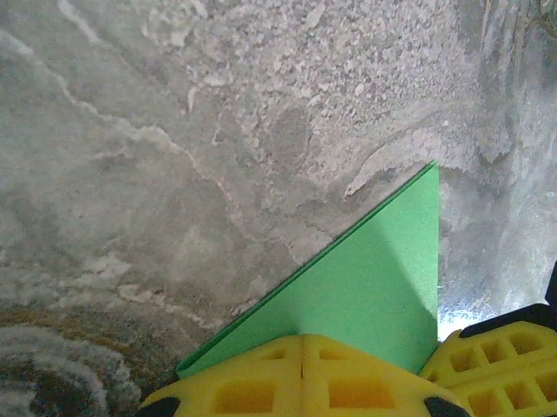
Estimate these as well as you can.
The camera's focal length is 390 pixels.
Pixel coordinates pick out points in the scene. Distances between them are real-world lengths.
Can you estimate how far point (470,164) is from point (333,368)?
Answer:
106 millimeters
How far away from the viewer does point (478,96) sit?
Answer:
135 millimeters
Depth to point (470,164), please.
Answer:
145 millimeters
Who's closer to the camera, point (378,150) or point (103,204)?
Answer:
Point (103,204)
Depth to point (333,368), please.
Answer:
72 millimeters
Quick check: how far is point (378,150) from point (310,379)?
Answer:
58 millimeters
